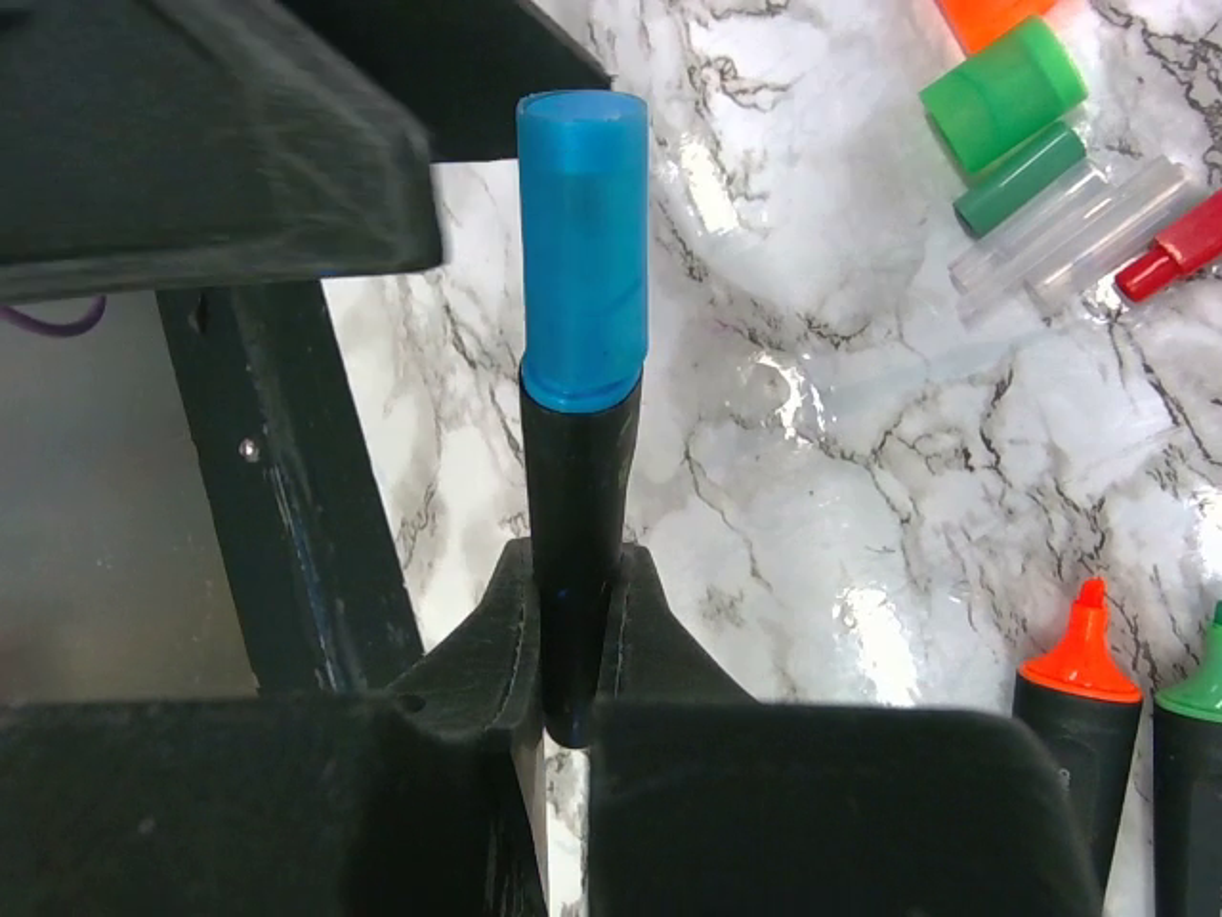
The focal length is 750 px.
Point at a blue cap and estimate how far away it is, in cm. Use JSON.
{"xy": [583, 142], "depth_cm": 7.7}
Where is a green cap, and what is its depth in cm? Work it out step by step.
Location: (1020, 85)
Opposite edges: (977, 55), (1031, 136)
Apparent span = √((1031 - 977)² + (136 - 55)²) = 97 px
Actual span ≈ 2.5 cm
Depth = focal length × actual span / apparent span = 750 × 2.5 / 97 = 19.3 cm
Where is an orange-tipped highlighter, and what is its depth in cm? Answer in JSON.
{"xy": [1075, 698], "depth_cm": 18.2}
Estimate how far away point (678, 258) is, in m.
0.247
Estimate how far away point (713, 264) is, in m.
0.241
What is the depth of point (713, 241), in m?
0.240
